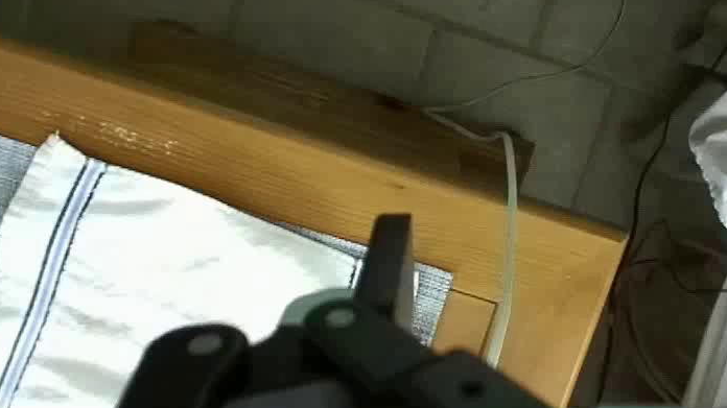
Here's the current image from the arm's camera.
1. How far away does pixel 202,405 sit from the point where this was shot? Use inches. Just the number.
4.0
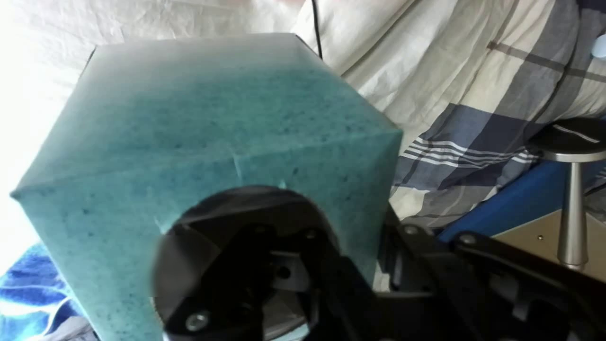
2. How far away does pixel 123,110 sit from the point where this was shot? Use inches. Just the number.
4.6
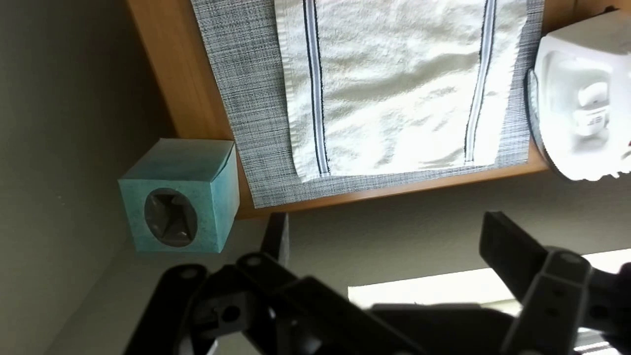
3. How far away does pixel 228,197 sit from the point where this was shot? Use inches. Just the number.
20.0
